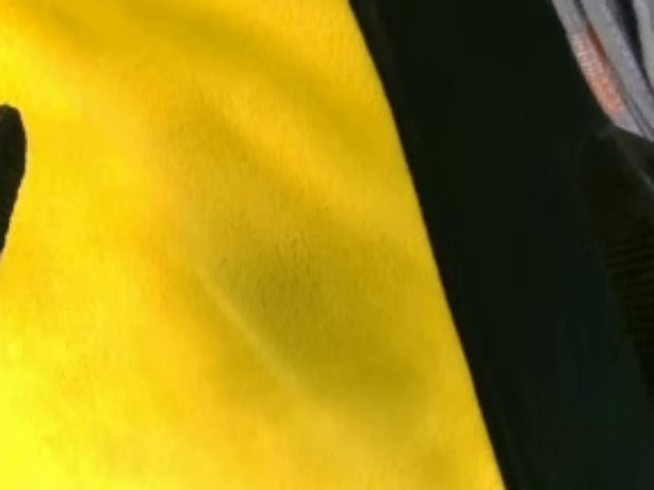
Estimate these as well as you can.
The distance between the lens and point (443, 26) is 241 mm.
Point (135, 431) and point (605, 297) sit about 167 mm from each other.
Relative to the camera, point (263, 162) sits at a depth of 231 mm.
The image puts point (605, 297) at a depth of 271 mm.
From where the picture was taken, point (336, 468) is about 254 mm away.
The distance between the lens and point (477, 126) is 250 mm.
